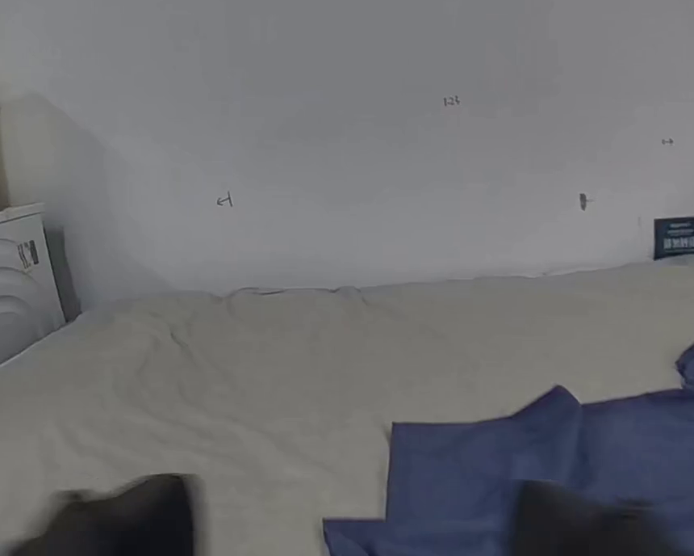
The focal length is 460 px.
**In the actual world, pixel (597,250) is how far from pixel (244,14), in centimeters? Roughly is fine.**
~116 centimeters

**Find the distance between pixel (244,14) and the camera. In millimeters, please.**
~1105 millimeters

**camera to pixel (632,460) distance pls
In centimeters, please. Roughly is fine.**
~40 centimeters

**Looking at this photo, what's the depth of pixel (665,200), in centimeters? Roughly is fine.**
~107 centimeters

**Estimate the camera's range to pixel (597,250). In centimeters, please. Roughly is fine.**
~114 centimeters

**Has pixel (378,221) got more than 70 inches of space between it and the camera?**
no

